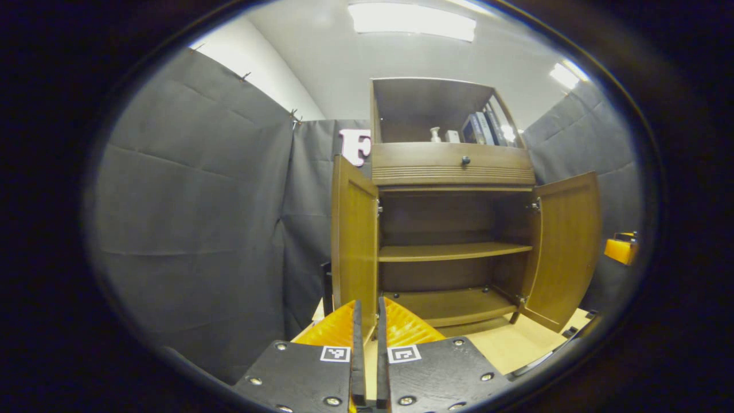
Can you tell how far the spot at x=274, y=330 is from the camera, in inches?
29.5
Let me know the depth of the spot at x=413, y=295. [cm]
79.0
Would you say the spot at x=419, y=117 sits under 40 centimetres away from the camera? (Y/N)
N
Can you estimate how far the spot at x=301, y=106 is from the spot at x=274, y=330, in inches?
108.4
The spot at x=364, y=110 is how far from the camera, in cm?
274.4
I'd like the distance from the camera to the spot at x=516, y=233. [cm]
56.5
